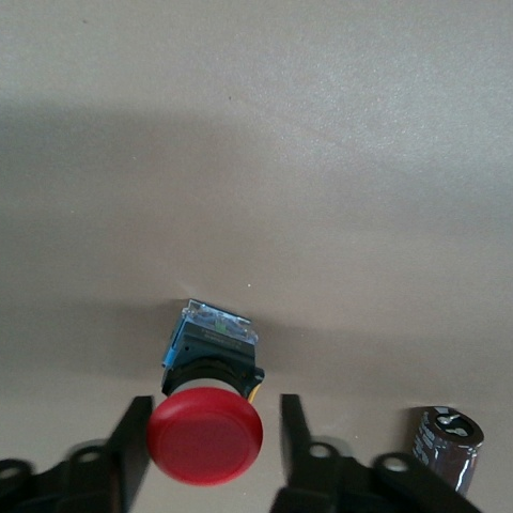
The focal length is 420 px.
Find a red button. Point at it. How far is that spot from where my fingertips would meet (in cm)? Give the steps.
Where the fingertips would meet: pixel (217, 417), depth ≈ 16.4 cm
Red button: pixel (205, 430), depth ≈ 13.0 cm
Ahead = object depth - fingertip depth = 13.0 - 16.4 = -3.4 cm
Right of the fingertips ≈ -0.2 cm
Down from the fingertips ≈ -0.9 cm
Total distance = √(ahead² + right² + down²) = √((-3.4)² + (-0.2)² + (-0.9)²) = 3.5 cm
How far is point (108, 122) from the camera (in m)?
0.172
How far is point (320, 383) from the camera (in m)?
0.217
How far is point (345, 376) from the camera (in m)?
0.217
